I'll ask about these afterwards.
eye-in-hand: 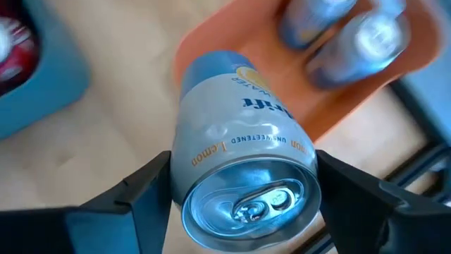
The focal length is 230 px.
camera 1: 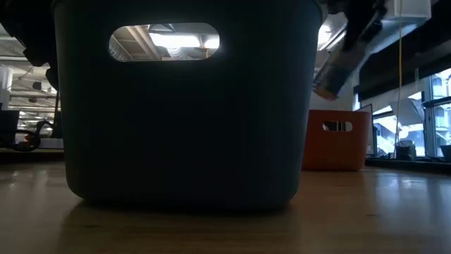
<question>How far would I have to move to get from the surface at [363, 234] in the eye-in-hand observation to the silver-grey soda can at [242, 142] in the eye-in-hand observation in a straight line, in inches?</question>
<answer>1.9 inches</answer>
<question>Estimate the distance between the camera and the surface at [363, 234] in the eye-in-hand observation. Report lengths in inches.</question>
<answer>2.8 inches</answer>
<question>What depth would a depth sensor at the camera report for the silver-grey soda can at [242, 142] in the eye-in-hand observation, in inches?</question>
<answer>3.2 inches</answer>
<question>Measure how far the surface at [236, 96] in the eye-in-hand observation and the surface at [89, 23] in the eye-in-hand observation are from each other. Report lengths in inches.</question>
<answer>14.2 inches</answer>
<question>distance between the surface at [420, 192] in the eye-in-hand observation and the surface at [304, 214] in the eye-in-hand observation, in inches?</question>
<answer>14.7 inches</answer>
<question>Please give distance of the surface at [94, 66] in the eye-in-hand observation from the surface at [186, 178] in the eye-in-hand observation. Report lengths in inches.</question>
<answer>13.3 inches</answer>
